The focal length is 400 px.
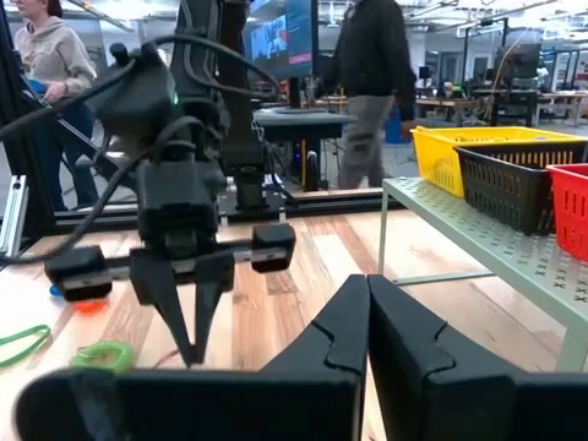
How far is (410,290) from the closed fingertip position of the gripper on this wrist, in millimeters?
411

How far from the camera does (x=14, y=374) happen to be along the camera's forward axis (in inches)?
15.05

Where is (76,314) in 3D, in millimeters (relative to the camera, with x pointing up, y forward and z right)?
(-107, 476, -247)

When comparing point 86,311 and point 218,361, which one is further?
point 86,311

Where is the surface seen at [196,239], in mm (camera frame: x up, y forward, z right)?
(-15, 320, -75)

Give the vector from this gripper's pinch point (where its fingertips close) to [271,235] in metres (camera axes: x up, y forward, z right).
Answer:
(0.006, 0.220, -0.038)

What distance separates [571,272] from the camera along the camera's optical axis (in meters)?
0.229

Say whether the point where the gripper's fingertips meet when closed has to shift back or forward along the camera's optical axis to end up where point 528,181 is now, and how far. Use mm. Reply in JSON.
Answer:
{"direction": "forward", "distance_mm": 158}

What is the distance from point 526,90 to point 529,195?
493.2 cm

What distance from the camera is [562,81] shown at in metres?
4.472

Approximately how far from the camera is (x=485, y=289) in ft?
1.591

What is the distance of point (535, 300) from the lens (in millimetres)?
219

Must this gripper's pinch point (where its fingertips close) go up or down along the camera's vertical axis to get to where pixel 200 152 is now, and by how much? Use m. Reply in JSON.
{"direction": "up", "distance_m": 0.078}

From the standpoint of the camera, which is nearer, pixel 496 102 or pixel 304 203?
pixel 304 203

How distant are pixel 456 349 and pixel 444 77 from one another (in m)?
5.263

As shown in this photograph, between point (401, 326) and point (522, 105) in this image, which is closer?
point (401, 326)

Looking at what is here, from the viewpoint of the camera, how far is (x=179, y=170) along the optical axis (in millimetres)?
303

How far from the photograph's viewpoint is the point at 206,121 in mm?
376

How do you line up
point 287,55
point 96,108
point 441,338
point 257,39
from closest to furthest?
point 441,338 → point 96,108 → point 287,55 → point 257,39

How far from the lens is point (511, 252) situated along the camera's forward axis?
262 millimetres

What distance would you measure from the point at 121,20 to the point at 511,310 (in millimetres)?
4681

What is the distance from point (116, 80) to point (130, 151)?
0.053m

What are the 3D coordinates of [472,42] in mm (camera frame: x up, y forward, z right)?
(2104, 4509, 2107)

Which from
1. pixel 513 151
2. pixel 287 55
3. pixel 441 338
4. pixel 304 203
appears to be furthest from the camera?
pixel 287 55

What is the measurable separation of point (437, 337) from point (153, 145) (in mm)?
297

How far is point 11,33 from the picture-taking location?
0.650 m

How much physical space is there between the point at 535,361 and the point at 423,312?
36.1cm
